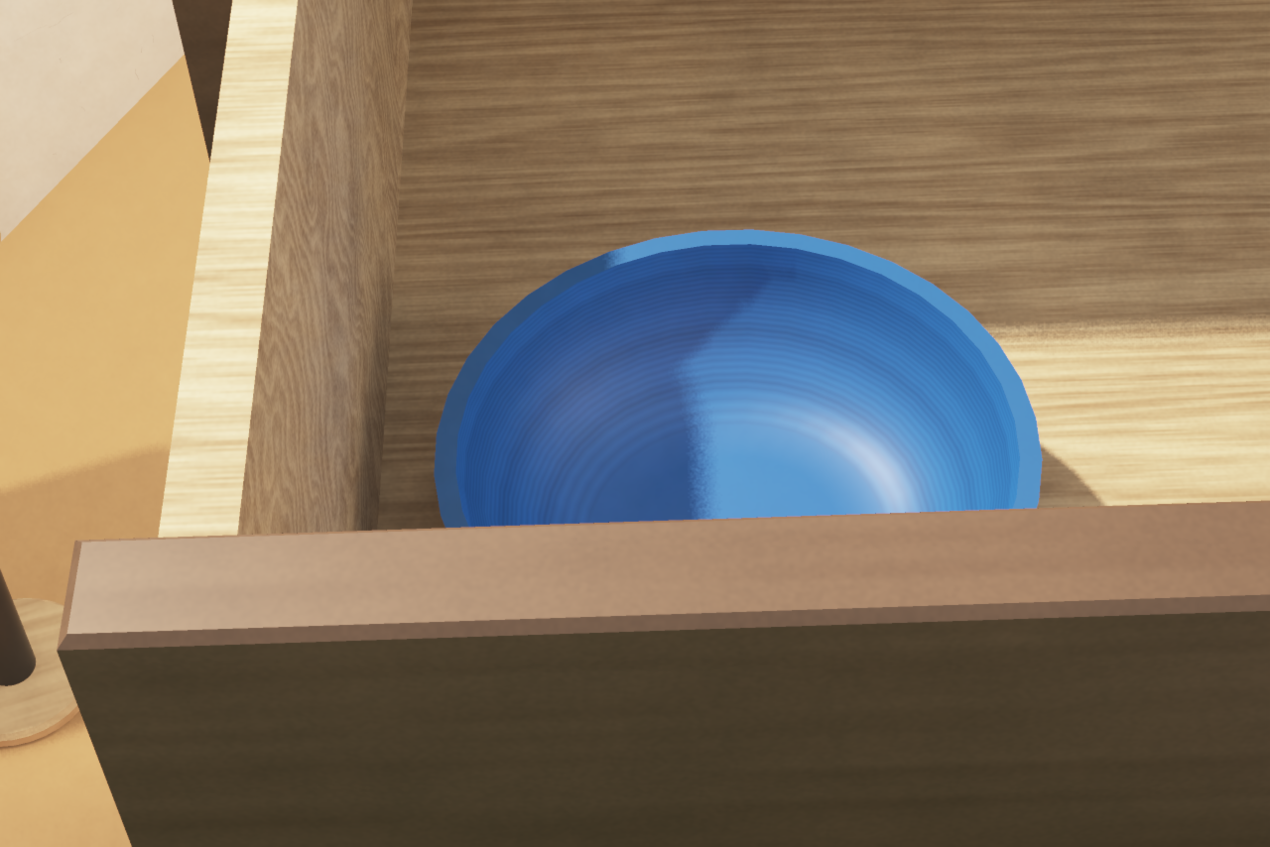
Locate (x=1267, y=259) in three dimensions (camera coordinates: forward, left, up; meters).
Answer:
(0.386, -0.101, 0.026)

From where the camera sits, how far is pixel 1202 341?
0.375 meters

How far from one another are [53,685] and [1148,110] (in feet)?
2.233

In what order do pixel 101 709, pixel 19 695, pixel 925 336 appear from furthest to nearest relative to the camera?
pixel 19 695, pixel 925 336, pixel 101 709

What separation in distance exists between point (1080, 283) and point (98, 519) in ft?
2.413

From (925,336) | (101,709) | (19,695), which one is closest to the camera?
(101,709)

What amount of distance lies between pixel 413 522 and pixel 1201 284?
0.428ft

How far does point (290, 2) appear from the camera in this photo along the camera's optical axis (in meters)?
0.296

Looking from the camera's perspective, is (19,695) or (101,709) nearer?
(101,709)

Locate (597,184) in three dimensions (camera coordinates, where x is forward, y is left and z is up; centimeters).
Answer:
(40.2, 0.6, 4.0)

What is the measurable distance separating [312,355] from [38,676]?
72.9 centimetres

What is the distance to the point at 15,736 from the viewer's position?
97.2 cm

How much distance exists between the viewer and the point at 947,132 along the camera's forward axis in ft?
1.335

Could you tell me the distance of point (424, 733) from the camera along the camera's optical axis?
221 mm

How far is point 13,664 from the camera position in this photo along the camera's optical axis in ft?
3.204

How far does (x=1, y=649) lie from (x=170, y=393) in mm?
171

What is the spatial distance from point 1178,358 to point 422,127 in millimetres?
133

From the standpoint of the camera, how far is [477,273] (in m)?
0.390

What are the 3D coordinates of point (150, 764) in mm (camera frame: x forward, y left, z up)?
(224, 45, -32)

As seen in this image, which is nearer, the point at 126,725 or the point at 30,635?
the point at 126,725

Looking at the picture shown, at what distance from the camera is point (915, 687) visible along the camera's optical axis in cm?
21.6

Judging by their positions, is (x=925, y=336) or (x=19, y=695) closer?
(x=925, y=336)

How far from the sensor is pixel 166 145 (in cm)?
120.1
